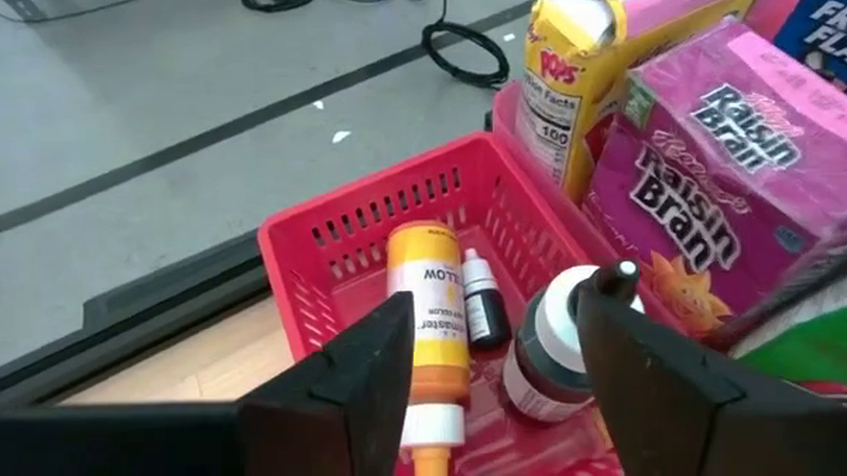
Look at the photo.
Prompt: If the lens is focused on the yellow bottle seen at (x=429, y=322), should I tell the photographer to turn the focus farther or nearer to sharpen the white-capped bottle seen at (x=549, y=341)?
Response: nearer

Prompt: Suppose the white-capped bottle seen at (x=549, y=341) were placed in the yellow bottle seen at (x=429, y=322)'s spot. Would it appear smaller in the camera image than it does now?
Response: yes

